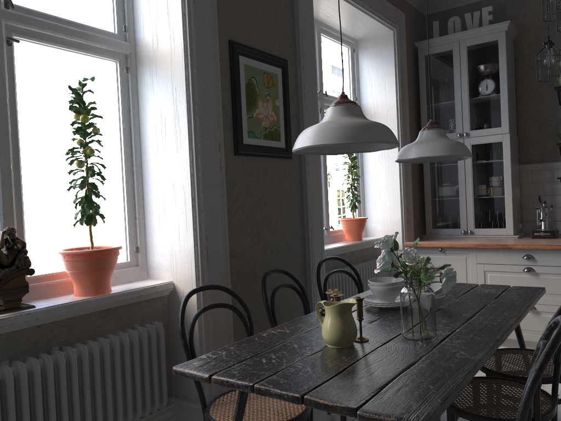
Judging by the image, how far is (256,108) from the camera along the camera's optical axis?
9.07ft

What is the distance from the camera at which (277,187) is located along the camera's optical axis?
2.92 m

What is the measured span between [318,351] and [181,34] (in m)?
1.61

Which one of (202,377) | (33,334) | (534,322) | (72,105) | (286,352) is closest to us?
(202,377)

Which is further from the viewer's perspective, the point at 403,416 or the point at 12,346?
the point at 12,346

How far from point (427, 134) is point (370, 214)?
2233 mm

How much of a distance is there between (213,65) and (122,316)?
4.28 ft

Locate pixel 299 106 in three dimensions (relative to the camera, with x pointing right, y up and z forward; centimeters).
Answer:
(-1, 67, 312)

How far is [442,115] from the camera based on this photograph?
15.1ft

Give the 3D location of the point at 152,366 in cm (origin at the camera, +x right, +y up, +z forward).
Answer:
(-70, -73, 228)

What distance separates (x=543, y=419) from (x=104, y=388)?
177cm

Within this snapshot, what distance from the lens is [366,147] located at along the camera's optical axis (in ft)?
6.14

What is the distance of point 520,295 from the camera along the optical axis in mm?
2543

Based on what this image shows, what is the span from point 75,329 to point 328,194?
29.7 ft

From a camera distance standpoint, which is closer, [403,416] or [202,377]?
[403,416]

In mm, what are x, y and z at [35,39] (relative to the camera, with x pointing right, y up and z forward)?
(-1180, 757, 2152)

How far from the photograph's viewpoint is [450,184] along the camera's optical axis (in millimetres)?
4597

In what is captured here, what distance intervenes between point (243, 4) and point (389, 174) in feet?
7.36

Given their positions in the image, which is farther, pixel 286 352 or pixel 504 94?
pixel 504 94

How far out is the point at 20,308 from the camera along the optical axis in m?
1.89

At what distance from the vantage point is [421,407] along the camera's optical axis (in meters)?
1.27

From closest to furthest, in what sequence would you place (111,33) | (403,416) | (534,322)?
(403,416) → (111,33) → (534,322)

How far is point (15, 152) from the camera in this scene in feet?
6.78
